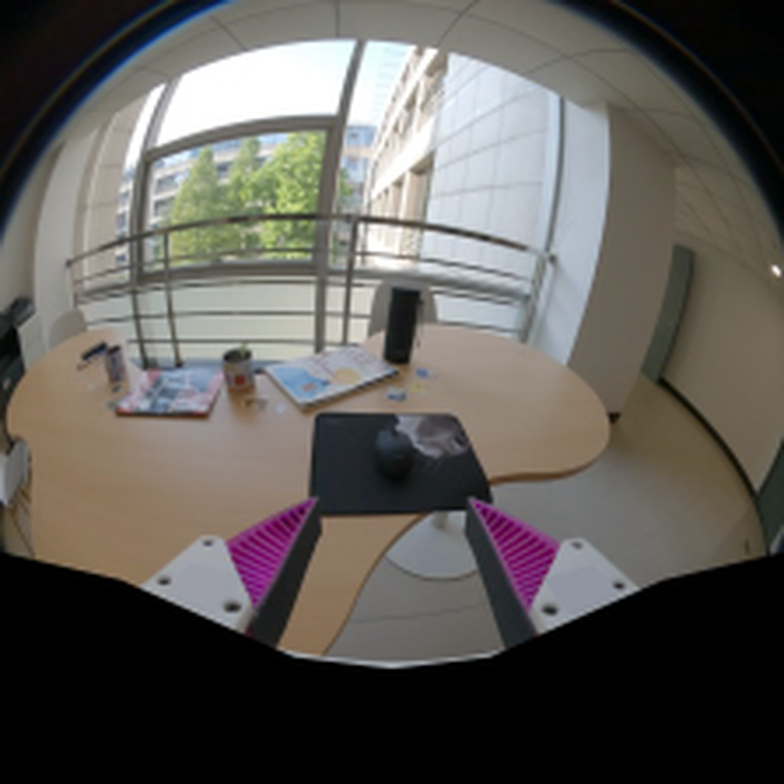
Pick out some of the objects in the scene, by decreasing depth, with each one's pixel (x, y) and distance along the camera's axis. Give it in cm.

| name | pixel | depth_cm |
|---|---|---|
| chair | [379, 306] | 146.6 |
| black cylindrical speaker | [400, 320] | 78.3 |
| book | [323, 376] | 71.9 |
| book | [183, 390] | 59.7 |
| metal cup | [239, 369] | 59.0 |
| black computer mouse | [393, 449] | 49.3 |
| black mouse pad | [344, 477] | 47.3 |

